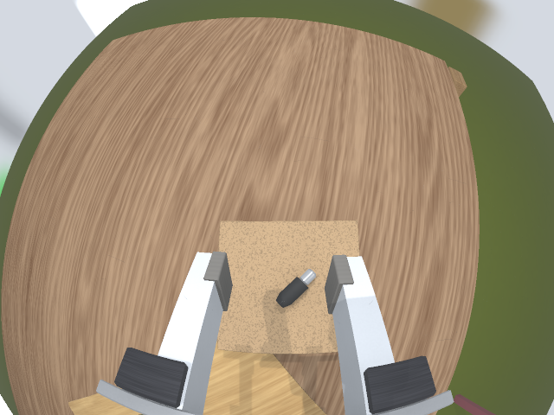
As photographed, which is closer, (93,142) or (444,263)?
(444,263)

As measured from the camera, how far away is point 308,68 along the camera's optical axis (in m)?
0.329

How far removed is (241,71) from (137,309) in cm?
40.7

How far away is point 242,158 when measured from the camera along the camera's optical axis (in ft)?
0.927

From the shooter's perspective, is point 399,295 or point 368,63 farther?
point 368,63

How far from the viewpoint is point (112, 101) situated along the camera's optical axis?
1.135ft

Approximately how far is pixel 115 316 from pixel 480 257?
1851 mm

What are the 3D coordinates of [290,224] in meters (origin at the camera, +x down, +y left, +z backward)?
(0.017, -0.014, -0.223)

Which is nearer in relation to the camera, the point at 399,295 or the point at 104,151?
the point at 399,295

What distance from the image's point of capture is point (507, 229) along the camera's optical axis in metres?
1.075

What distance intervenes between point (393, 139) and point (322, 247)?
0.199m

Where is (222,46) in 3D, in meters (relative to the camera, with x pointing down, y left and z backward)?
(-0.336, 0.114, -0.365)

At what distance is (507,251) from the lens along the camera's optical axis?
1.029 m

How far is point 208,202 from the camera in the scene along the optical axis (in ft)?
0.878

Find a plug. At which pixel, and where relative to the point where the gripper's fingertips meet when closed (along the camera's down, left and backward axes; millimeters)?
[295,289], offset (41, -16, -82)

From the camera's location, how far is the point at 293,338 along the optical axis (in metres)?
0.190

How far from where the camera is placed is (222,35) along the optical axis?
0.379m

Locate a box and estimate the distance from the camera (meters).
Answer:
(269,272), 0.210 meters

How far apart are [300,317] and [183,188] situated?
0.696 feet
